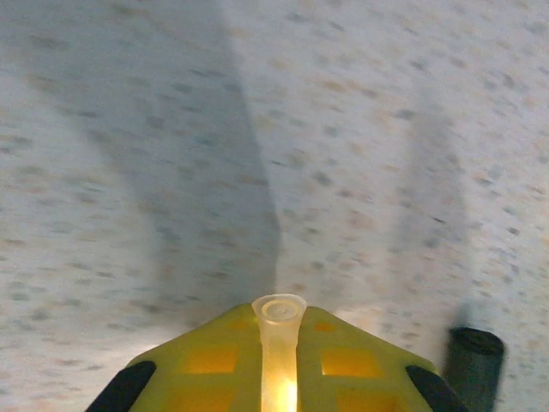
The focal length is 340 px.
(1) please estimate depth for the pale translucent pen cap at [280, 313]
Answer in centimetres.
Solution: 8.9 centimetres
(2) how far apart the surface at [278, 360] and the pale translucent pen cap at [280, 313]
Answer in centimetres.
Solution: 1.2 centimetres
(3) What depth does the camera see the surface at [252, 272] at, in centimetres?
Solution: 9.4 centimetres
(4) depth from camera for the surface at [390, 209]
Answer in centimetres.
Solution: 9.5 centimetres
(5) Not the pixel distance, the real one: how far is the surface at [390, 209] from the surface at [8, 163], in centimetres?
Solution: 9.8 centimetres
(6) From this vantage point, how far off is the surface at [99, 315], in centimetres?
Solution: 9.0 centimetres
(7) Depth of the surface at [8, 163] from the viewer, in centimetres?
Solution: 7.8 centimetres
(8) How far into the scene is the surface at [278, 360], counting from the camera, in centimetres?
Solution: 8.6 centimetres
